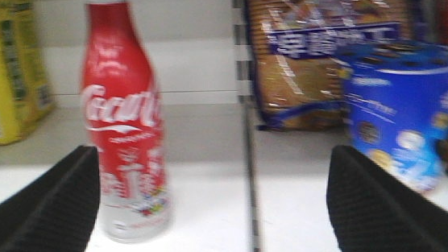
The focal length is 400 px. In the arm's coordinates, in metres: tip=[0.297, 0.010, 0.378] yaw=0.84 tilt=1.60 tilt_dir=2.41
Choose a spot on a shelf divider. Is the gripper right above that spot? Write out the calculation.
Shelf divider: pixel (243, 97)
Where the gripper would land: below the image
Offset right in the image ≈ 0.037 m
Offset up in the image ≈ 0.404 m
Image right, in the arm's axes = (cos(yaw), sin(yaw)) = (cos(0.84), sin(0.84)) = (0.667, 0.745)
Image up, in the arm's axes = (-sin(yaw), cos(yaw)) = (-0.745, 0.667)
Move = offset right × image right + offset up × image up = 0.037 × (0.667, 0.745) + 0.404 × (-0.745, 0.667) = (-0.276, 0.297) m
Goal = tip + move = (0.297, 0.010) + (-0.276, 0.297) = (0.021, 0.307) m
Length of the move = √((-0.276)² + 0.297²) = 0.405 m
Lined up (within 0.02 m)? 0.405 ≥ 0.02, so no
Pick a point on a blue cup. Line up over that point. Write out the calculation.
Blue cup: pixel (400, 112)
Where the gripper would land: below the image
Offset right in the image ≈ 0.132 m
Offset up in the image ≈ 0.160 m
Image right, in the arm's axes = (cos(yaw), sin(yaw)) = (cos(0.84), sin(0.84)) = (0.667, 0.745)
Image up, in the arm's axes = (-sin(yaw), cos(yaw)) = (-0.745, 0.667)
Move = offset right × image right + offset up × image up = 0.132 × (0.667, 0.745) + 0.160 × (-0.745, 0.667) = (-0.031, 0.205) m
Goal = tip + move = (0.297, 0.010) + (-0.031, 0.205) = (0.266, 0.215) m
Length of the move = √((-0.031)² + 0.205²) = 0.207 m
Already lined up (within 0.02 m)? 0.207 ≥ 0.02, so no
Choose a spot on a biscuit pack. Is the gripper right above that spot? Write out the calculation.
Biscuit pack: pixel (320, 30)
Where the gripper would land: below the image
Offset right in the image ≈ 0.112 m
Offset up in the image ≈ 0.311 m
Image right, in the arm's axes = (cos(yaw), sin(yaw)) = (cos(0.84), sin(0.84)) = (0.667, 0.745)
Image up, in the arm's axes = (-sin(yaw), cos(yaw)) = (-0.745, 0.667)
Move = offset right × image right + offset up × image up = 0.112 × (0.667, 0.745) + 0.311 × (-0.745, 0.667) = (-0.157, 0.291) m
Goal = tip + move = (0.297, 0.010) + (-0.157, 0.291) = (0.140, 0.301) m
Length of the move = √((-0.157)² + 0.291²) = 0.331 m
Lined up (within 0.02 m)? 0.331 ≥ 0.02, so no
